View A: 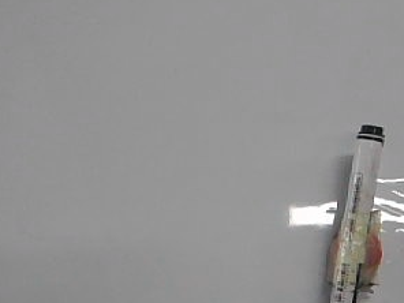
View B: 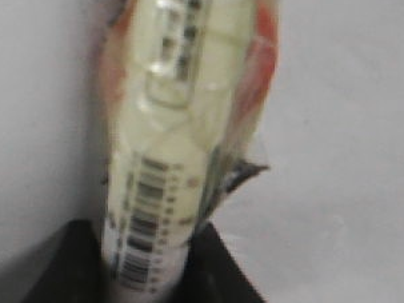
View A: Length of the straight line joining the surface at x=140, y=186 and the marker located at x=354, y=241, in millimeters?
133
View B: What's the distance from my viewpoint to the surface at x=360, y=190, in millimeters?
140
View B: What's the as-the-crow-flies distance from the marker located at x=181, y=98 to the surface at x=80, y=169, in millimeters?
30
